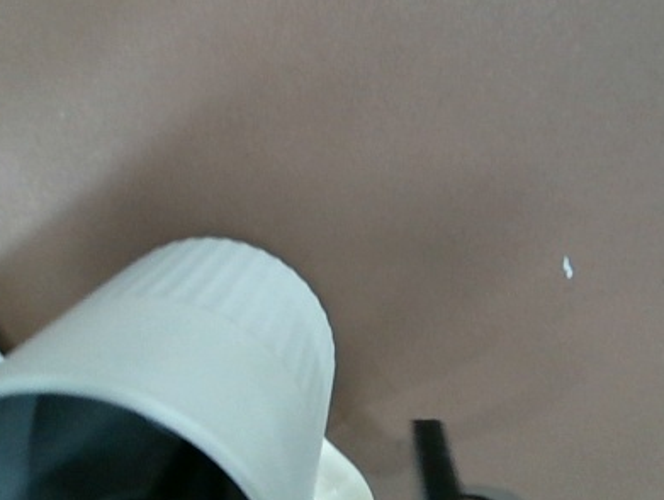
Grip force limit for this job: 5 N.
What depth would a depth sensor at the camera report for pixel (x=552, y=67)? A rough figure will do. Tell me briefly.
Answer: 17 centimeters from the camera.
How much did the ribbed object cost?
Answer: Can't tell from the photo.
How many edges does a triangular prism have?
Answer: Nine edges
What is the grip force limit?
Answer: 5 N
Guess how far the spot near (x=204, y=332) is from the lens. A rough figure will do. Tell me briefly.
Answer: 14 centimeters, roughly.
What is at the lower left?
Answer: It is a white, hollow, rounded object with a ribbed band and a dark opening.
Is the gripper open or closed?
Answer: I can't tell, because the gripper's jaws aren't clearly visible.
